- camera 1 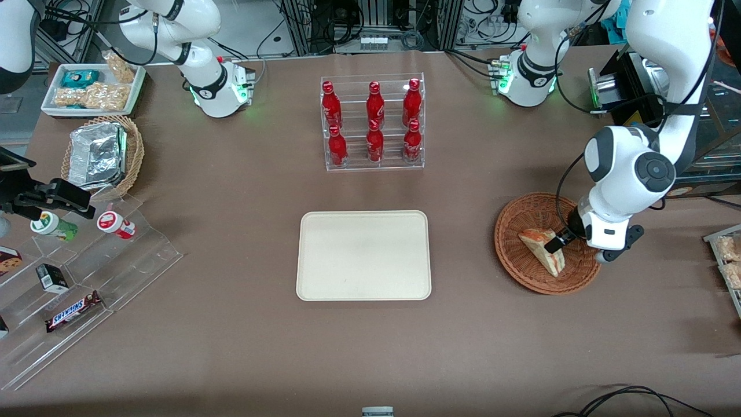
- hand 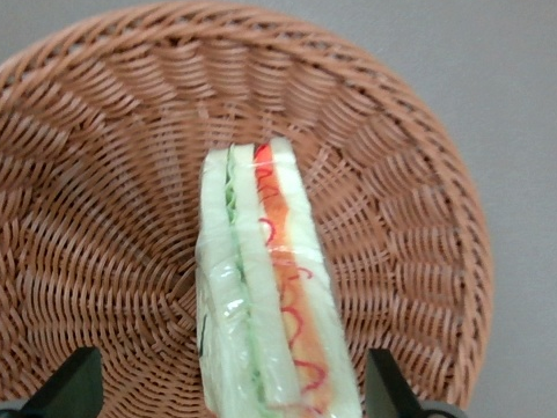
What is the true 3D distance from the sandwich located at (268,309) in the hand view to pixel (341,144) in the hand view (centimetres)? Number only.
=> 11.3
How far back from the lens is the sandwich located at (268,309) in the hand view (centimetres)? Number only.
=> 17.3
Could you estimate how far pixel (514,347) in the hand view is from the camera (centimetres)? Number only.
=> 29.5
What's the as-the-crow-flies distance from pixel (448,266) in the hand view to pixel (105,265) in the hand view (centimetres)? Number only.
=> 18.9
